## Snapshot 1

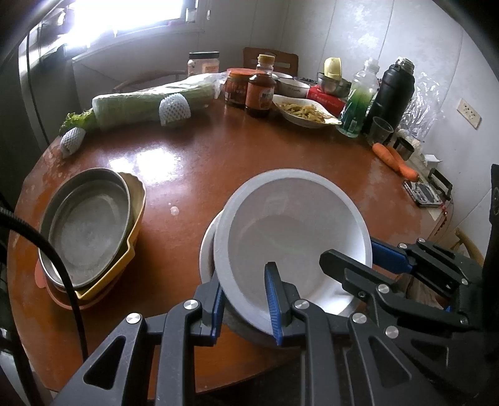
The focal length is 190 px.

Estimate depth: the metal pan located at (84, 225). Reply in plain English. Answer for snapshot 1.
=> The distance between the camera and the metal pan located at (84, 225) comes out to 6.2 inches.
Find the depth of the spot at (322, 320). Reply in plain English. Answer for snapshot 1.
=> The camera is separated from the spot at (322, 320) by 2.6 inches.
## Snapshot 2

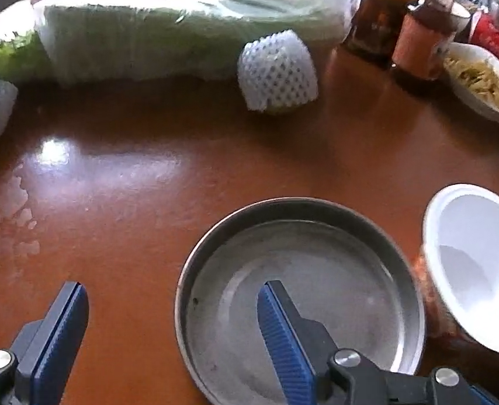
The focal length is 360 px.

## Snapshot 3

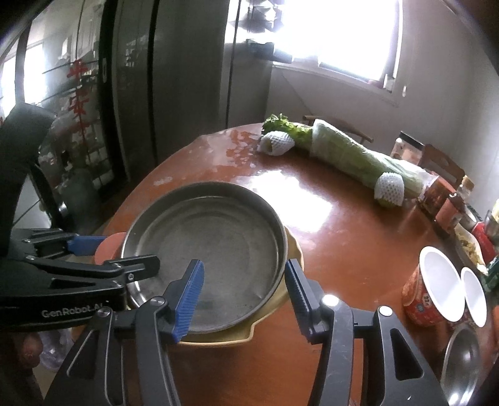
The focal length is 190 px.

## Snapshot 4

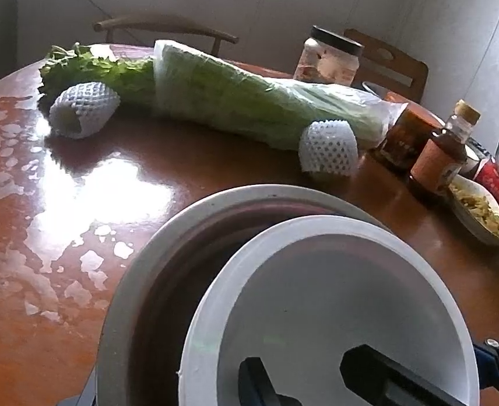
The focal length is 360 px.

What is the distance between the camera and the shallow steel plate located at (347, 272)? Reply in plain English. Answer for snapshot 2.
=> The range from the camera to the shallow steel plate located at (347, 272) is 8.5 inches.
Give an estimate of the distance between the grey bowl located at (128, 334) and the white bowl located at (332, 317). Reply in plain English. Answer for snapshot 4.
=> Between the grey bowl located at (128, 334) and the white bowl located at (332, 317), the distance is 3.2 inches.
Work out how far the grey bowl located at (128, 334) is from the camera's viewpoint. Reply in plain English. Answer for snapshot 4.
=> Relative to the camera, the grey bowl located at (128, 334) sits at a depth of 3.5 inches.
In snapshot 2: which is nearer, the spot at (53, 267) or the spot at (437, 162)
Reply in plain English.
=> Between the spot at (53, 267) and the spot at (437, 162), the one more in the foreground is the spot at (53, 267).
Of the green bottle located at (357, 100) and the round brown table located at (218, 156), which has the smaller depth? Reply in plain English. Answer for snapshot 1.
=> Between the round brown table located at (218, 156) and the green bottle located at (357, 100), the nearer to the camera turns out to be the round brown table.
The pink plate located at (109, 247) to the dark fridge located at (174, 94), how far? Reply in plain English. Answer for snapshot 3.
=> Measured point to point, the pink plate located at (109, 247) and the dark fridge located at (174, 94) are 37.0 inches apart.
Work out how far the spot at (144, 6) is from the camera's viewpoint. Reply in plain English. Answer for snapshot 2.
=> The spot at (144, 6) has a depth from the camera of 9.8 inches.
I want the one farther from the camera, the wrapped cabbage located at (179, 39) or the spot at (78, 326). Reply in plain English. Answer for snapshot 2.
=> Between the wrapped cabbage located at (179, 39) and the spot at (78, 326), the greater distance from the camera belongs to the wrapped cabbage located at (179, 39).
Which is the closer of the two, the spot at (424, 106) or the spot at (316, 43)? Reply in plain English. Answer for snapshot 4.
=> Of the spot at (424, 106) and the spot at (316, 43), the camera is closer to the spot at (316, 43).
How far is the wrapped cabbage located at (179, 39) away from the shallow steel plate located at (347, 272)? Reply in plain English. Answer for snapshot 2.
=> Between the wrapped cabbage located at (179, 39) and the shallow steel plate located at (347, 272), the distance is 8.4 inches.
